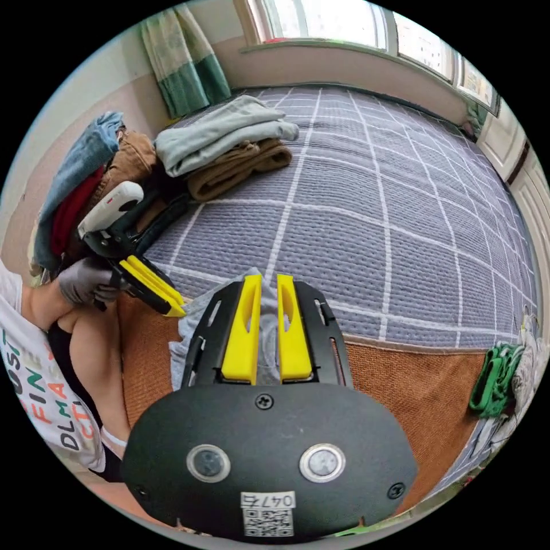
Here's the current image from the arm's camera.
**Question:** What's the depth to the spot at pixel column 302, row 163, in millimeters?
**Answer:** Approx. 356 millimeters

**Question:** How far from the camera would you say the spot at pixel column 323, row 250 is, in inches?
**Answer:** Approx. 11.1 inches

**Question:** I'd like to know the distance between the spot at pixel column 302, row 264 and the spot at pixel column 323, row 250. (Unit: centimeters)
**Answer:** Approx. 4.8 centimeters

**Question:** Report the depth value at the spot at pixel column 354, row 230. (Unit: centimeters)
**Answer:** Approx. 28.9 centimeters

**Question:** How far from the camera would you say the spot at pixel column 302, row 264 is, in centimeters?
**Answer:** Approx. 28.0 centimeters

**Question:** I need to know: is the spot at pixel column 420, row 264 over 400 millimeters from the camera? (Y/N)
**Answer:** N

